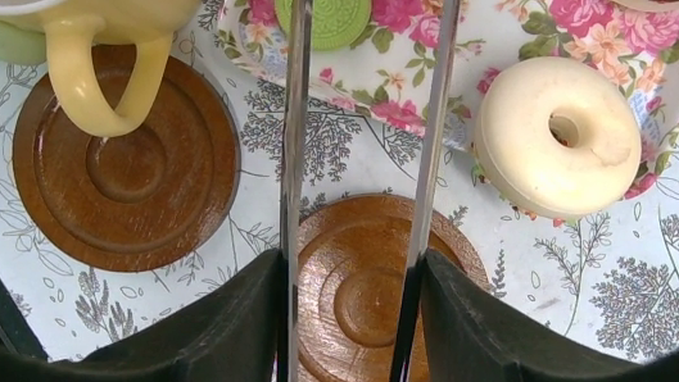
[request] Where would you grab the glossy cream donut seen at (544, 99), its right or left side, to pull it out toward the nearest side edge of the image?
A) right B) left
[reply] A)
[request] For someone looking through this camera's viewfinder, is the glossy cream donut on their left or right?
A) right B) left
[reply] A)
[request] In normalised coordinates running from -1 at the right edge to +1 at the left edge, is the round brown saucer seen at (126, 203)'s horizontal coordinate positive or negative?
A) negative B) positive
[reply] B)
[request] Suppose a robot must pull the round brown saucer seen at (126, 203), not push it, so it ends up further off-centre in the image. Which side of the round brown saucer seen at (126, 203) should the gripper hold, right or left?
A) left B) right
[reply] A)
